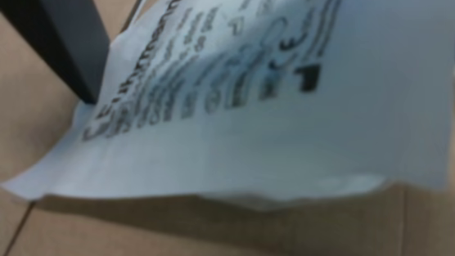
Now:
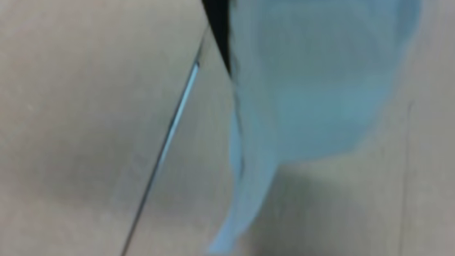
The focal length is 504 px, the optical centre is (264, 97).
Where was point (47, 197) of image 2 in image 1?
out of view
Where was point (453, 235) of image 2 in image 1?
out of view
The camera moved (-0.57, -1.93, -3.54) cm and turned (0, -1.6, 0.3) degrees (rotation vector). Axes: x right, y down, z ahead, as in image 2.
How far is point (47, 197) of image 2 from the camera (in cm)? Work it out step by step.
Same point in image 1: out of view, so can't triangulate
Estimated depth: about 15.0 cm
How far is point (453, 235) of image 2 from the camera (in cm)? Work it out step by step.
Same point in image 1: out of view, so can't triangulate
Estimated depth: about 14.5 cm
